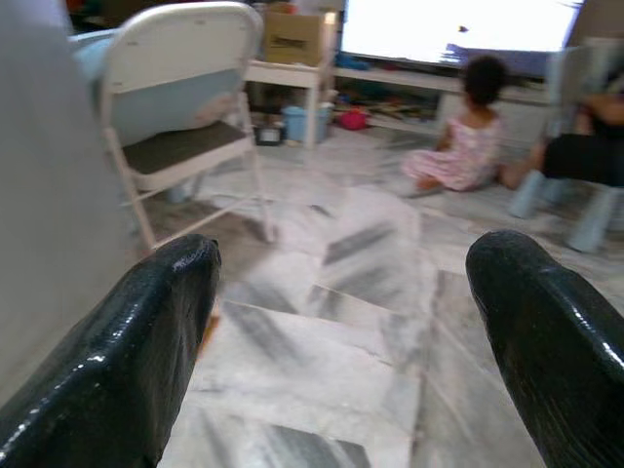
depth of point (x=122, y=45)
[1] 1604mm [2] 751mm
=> [2] 751mm
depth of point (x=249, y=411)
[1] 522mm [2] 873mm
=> [2] 873mm
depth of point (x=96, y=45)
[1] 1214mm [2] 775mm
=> [2] 775mm
